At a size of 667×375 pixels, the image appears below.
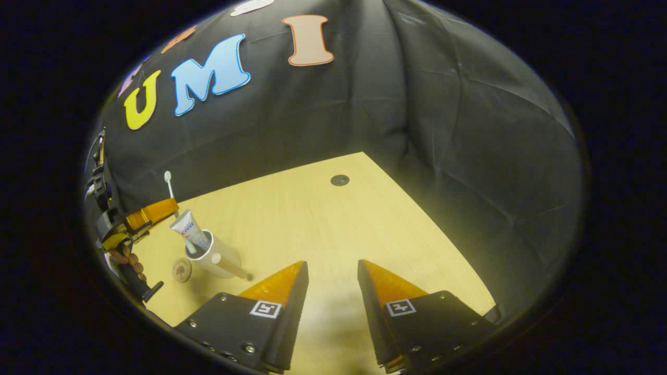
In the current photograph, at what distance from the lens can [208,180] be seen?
0.561m

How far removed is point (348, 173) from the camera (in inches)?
21.04

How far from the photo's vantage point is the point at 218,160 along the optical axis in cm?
52.7

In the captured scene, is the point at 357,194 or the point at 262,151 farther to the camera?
the point at 262,151

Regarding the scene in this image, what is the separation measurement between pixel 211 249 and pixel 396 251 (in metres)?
0.348

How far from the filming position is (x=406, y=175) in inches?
26.47

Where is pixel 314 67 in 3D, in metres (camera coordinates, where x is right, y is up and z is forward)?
(-0.070, 0.491, 0.427)

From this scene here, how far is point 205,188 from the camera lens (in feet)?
1.887

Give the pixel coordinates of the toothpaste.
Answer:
(186, 228)

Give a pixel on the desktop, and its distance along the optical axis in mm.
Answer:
(333, 229), 360 mm

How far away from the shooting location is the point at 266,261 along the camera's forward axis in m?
0.303

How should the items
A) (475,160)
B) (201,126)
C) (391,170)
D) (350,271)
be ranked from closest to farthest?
(350,271), (475,160), (201,126), (391,170)

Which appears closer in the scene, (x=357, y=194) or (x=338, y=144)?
(x=357, y=194)

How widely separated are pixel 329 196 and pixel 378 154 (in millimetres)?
366

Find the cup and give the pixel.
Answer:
(216, 256)

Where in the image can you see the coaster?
(181, 270)

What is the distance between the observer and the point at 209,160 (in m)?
0.514

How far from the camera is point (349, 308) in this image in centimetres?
21.4

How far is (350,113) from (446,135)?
36.3 centimetres

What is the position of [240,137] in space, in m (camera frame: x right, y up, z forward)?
(-0.339, 0.224, 0.506)

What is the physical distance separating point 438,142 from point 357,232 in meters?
0.413
